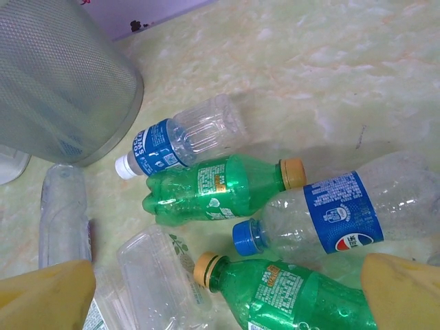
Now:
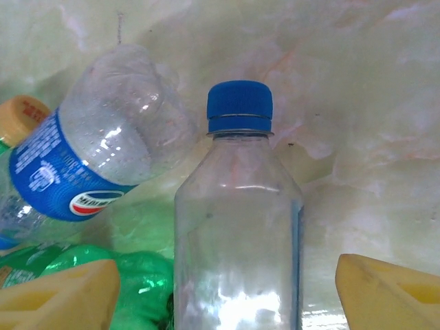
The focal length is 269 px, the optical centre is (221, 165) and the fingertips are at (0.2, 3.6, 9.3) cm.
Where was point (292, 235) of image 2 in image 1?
out of view
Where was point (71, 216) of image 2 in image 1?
[331, 247]
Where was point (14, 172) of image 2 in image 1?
[313, 204]
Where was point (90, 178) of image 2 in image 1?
[371, 225]
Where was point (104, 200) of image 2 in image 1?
[359, 243]
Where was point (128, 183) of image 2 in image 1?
[388, 236]
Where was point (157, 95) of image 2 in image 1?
out of view
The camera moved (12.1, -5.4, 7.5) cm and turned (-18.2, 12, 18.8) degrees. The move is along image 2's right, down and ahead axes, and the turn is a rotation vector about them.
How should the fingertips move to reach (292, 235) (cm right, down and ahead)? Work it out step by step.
In image 1: out of view, so can't triangulate
Estimated depth ≈ 10.0 cm
Right of the camera = (x - centre x) × depth / focal length = (292 - 221) × 10.0 / 269 = 2.6 cm
Down from the camera = (y - centre y) × depth / focal length = (235 - 165) × 10.0 / 269 = 2.6 cm
From the fingertips = (right, down, depth) - fingertips = (2.6, 2.6, 10.0) - (0.2, 3.6, 9.3) = (2.4, -1.0, 0.7) cm
If I closed now, would that point be between the fingertips? maybe
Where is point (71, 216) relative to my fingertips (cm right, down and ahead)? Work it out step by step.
In image 1: (331, 247)
Lens distortion: small
With the camera's turn undone = (331, 247) rotated by (18.2, -12, -18.8) degrees = (273, 131)
Disparity in x = 273 - 71 = 202 px
Pixels from centre = 273 - 221 = 52 px
Depth = (focal length × move right - pixels from centre × move ahead) / disparity = (269 × 12.1 - 52 × 7.5) / 202 = (3254.9 - 390) / 202 = 2864.9 / 202 = 14.2 cm
Right of the camera = (x - centre x) × depth / focal length = (71 - 221) × 14.2 / 269 = -7.9 cm
Down from the camera = (y - centre y) × depth / focal length = (216 - 165) × 14.2 / 269 = 2.7 cm
From the fingertips = (right, down, depth) - fingertips = (-7.9, 2.7, 14.2) - (0.2, 3.6, 9.3) = (-8.1, -0.9, 4.9) cm
If I closed now, would that point be between the fingertips? no
